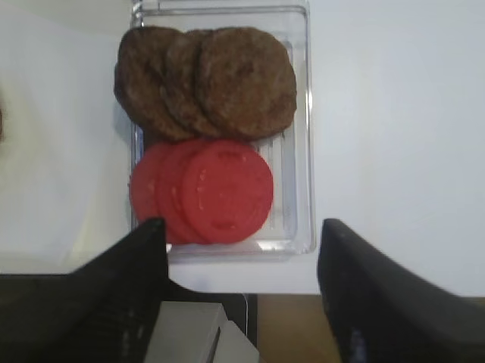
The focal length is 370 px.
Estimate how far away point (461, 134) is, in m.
0.32
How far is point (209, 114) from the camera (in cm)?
27.0
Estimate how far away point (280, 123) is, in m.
0.29
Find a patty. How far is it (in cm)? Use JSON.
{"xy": [246, 82], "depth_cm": 28.4}
